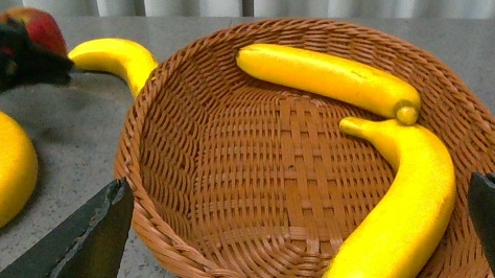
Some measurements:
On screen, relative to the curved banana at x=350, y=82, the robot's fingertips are lower.
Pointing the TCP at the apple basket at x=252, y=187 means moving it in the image down.
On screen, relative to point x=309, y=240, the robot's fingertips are higher.
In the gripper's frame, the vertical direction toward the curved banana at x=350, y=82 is down.
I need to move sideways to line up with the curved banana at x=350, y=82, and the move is 77 millimeters to the right.
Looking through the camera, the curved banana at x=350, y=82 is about 373 millimeters away.
